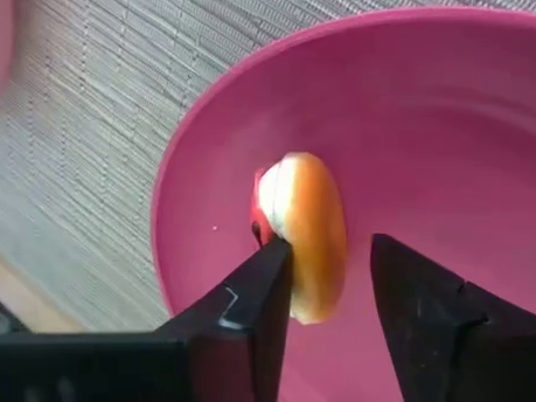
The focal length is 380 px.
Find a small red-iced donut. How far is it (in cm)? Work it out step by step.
Pixel: (304, 234)
Edges: (280, 161), (333, 311)
Size in pixels = √((333 - 280)² + (311 - 161)²) = 159 px
True size ≈ 4.3 cm
Depth = focal length × true size / size in pixels = 380 × 4.3 / 159 = 10.3 cm
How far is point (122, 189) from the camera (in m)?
0.188
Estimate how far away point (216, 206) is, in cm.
15.0
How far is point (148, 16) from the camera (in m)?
0.139
